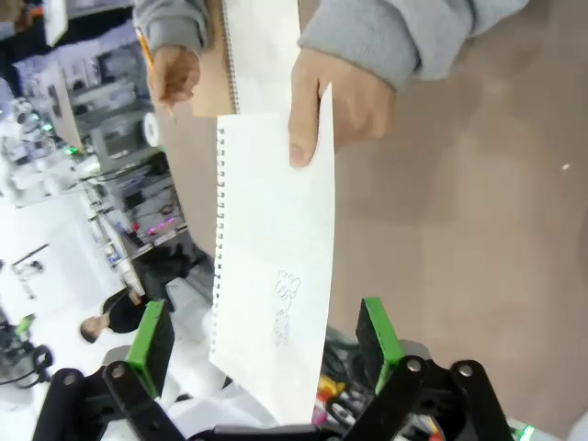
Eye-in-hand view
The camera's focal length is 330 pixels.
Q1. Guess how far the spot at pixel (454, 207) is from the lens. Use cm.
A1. 32.1 centimetres

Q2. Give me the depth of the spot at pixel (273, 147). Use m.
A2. 0.225 metres

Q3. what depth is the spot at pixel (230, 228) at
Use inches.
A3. 10.1 inches

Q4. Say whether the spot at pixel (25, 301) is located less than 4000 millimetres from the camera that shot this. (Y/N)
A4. Y

